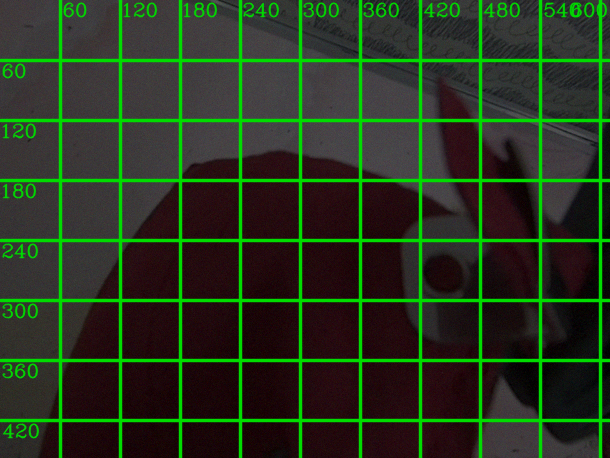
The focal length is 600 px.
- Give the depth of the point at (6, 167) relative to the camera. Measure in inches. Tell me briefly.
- Roughly 14.3 inches.
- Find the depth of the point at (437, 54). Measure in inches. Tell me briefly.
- The camera is 23.1 inches from the point at (437, 54).
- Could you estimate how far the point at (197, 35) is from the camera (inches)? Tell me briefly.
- Maybe 18.7 inches.
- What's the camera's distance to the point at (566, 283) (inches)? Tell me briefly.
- Close to 3.6 inches.
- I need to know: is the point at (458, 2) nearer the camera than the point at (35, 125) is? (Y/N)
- N
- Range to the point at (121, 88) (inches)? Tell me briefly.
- It's 16.7 inches away.
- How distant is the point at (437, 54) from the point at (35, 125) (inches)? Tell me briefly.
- approx 15.0 inches
